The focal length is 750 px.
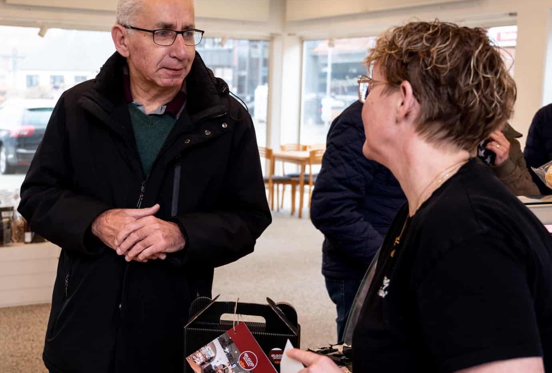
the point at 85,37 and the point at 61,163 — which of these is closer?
the point at 61,163

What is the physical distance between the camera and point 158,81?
6.37 feet

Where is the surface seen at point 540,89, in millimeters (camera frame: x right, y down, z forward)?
(2821, -1037, 8080)

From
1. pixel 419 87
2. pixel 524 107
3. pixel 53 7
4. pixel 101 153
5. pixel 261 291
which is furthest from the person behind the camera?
pixel 53 7

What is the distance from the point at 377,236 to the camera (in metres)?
2.52

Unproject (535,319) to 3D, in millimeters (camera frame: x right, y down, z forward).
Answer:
(337, 173, 975)

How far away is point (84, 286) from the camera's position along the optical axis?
6.27ft

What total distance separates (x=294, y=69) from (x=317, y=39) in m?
0.69

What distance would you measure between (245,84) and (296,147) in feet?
5.77

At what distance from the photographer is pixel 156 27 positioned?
1930mm

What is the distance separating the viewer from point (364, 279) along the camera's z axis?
1643 mm

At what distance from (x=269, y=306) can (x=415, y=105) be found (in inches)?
21.8

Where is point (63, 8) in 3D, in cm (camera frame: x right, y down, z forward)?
(-297, -248, 1048)

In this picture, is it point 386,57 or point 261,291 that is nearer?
point 386,57

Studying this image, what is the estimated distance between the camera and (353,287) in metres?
2.65

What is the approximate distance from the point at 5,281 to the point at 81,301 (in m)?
3.91

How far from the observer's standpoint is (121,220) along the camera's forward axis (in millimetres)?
1834

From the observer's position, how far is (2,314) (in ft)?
17.5

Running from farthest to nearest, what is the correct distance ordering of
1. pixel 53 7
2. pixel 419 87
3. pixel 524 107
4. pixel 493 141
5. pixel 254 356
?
pixel 53 7
pixel 524 107
pixel 493 141
pixel 254 356
pixel 419 87

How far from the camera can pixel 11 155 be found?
10.9 meters

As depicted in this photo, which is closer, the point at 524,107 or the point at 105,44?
the point at 524,107

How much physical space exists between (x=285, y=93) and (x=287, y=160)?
9.24 feet

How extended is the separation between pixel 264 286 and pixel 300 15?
651 cm
